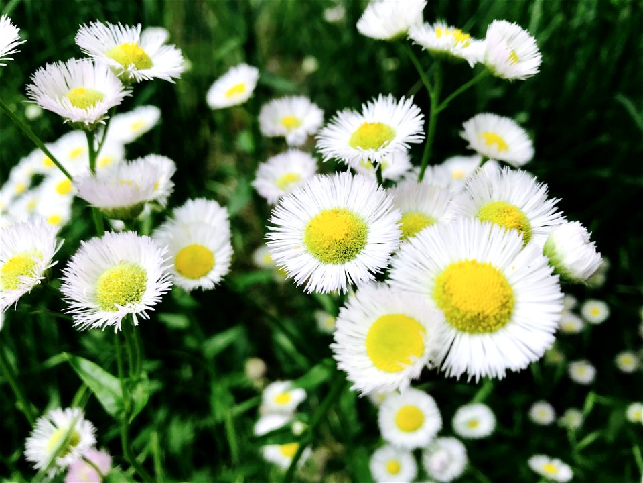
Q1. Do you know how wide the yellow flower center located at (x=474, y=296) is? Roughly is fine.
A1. 0.01 m

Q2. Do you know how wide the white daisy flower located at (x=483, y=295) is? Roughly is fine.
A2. 0.02 m

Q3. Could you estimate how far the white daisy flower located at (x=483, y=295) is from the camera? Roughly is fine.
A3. 0.08 m

